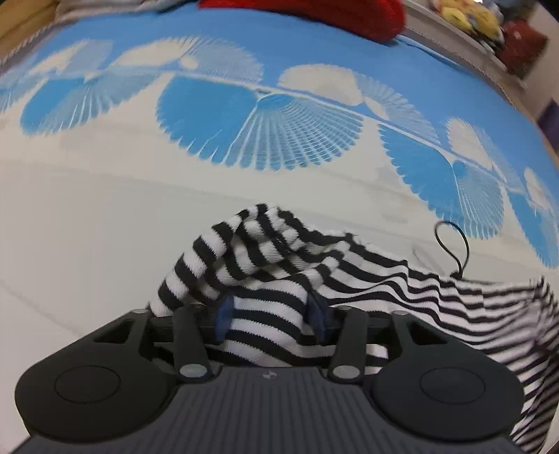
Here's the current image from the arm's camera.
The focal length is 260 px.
1. the depth at the spot at pixel [382, 384], in centimetres? Number only.
5.2
2. Depth reading at the spot at pixel [395, 75], in centimetres? Number only.
36.3
3. Quick one: the spot at pixel [110, 104] nearer the lens than the spot at pixel [160, 174]?
no
4. How far from the camera would you say the spot at pixel [333, 85] is, in centimetres? Number only.
29.5
5. quick check: the spot at pixel [203, 35] or the spot at pixel [396, 196] closer to cam?
spot at pixel [396, 196]
6. Could you tell me how far apart the spot at pixel [333, 85] and the spot at pixel [203, 35] really are, in centimetres? Number only.
23.4
